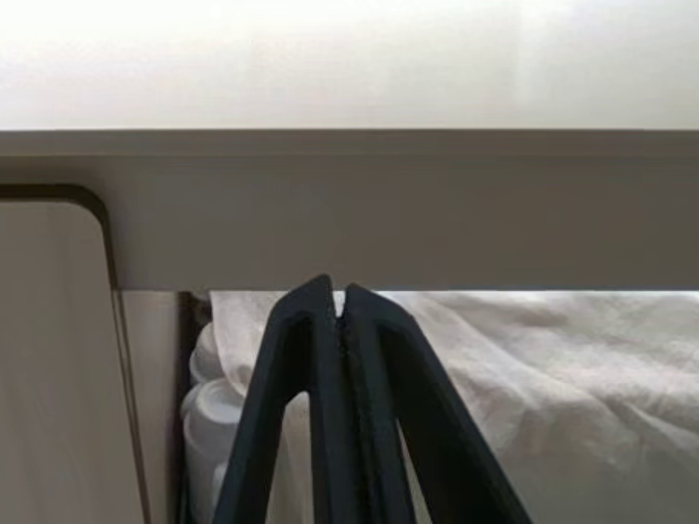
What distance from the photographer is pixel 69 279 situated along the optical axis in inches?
20.36

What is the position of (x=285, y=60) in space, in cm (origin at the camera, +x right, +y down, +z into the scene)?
(-3.5, -10.6, 53.9)

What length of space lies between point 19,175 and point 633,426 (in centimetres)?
53.0

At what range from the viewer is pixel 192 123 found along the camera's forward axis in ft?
1.583

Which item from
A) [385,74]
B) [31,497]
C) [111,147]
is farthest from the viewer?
[31,497]

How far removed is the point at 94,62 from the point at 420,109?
17.6cm

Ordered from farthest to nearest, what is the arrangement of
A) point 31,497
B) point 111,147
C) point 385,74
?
point 31,497 > point 385,74 > point 111,147

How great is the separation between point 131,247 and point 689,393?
0.493 meters

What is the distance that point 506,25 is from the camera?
582mm

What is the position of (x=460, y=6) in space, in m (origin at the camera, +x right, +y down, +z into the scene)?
(0.062, -0.146, 0.599)

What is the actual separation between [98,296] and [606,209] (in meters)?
0.267

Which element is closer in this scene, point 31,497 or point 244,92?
point 244,92

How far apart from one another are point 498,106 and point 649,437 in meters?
0.404

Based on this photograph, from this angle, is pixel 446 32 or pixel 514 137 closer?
pixel 514 137

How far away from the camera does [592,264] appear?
0.545m

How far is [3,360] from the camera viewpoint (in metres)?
0.550

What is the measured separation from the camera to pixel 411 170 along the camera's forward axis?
50.1 centimetres

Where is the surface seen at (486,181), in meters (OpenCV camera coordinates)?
(0.066, -0.039, 0.508)

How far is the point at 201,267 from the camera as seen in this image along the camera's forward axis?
21.07 inches

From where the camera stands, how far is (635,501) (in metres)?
0.816

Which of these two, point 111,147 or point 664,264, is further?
point 664,264

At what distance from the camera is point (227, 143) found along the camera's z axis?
0.484 meters

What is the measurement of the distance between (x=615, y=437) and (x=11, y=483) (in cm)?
46.8
